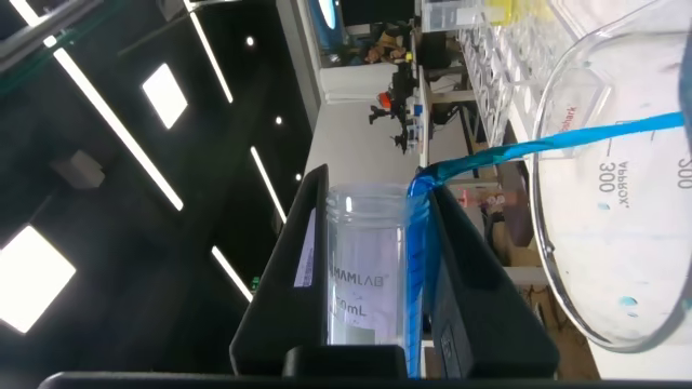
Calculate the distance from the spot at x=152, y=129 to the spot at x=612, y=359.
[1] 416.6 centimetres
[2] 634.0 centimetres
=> 1
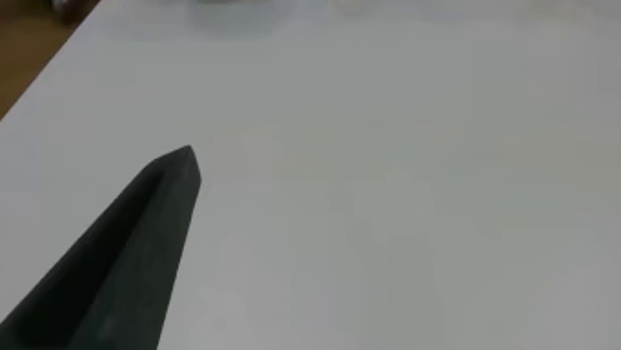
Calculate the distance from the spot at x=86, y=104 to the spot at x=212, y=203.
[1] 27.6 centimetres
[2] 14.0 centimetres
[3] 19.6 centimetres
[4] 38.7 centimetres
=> 2
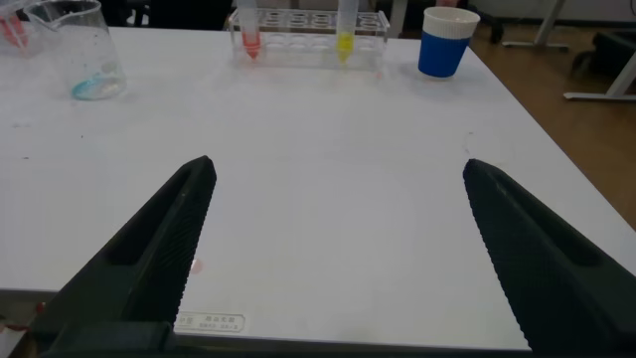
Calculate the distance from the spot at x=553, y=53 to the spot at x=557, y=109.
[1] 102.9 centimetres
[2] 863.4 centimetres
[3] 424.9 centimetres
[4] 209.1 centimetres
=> 1
